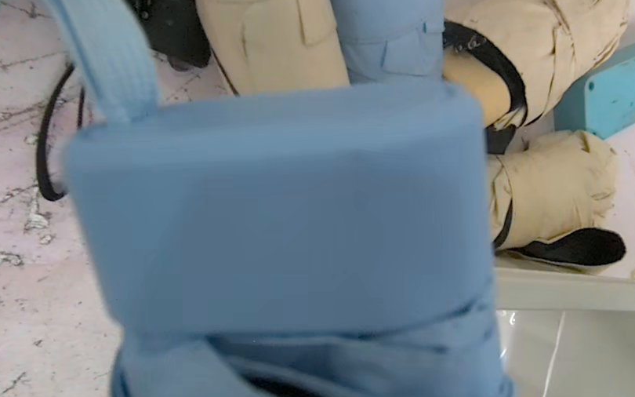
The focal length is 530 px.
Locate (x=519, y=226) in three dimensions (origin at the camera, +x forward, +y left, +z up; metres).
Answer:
(0.314, -0.128, -0.016)

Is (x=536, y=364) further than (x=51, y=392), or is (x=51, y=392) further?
(x=536, y=364)

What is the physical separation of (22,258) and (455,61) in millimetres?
224

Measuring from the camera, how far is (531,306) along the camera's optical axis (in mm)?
192

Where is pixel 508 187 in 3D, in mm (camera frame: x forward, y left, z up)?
(310, -119, 7)

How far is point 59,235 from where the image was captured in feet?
0.853

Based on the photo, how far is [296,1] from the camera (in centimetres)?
19.0

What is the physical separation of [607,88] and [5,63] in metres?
0.360

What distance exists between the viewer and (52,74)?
247 millimetres

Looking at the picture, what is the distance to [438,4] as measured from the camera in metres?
0.246

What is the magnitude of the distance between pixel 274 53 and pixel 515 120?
15.9 centimetres

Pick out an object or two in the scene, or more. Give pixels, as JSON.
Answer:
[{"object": "folded blue umbrella", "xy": [316, 367]}]

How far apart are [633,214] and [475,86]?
29.1cm

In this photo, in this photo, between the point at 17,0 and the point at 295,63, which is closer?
the point at 295,63

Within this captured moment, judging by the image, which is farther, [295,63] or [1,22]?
[1,22]

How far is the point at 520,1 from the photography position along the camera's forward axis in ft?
0.961

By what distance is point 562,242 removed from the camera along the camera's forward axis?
0.329m

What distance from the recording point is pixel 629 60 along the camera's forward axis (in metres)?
0.369
